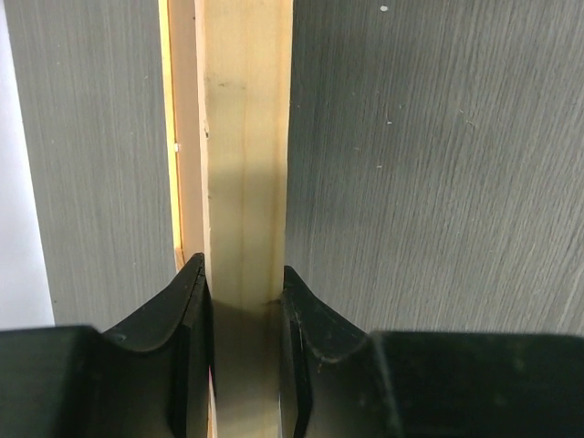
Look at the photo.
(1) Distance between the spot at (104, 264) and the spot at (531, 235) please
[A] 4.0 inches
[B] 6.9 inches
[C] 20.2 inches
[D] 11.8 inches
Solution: [C]
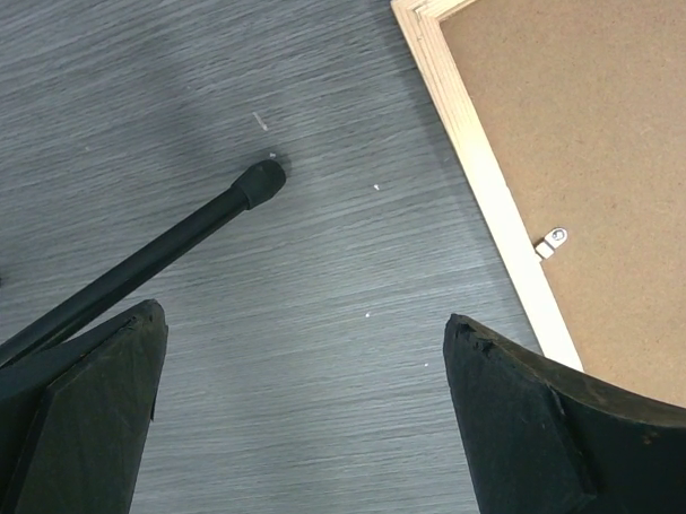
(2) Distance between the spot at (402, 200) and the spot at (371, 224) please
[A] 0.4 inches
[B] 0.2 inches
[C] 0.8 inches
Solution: [C]
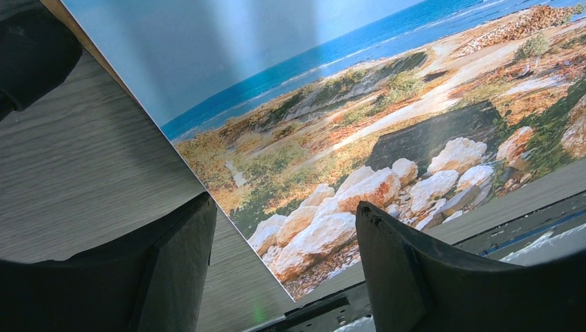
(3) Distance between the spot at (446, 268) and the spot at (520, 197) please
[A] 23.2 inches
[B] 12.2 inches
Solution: [B]
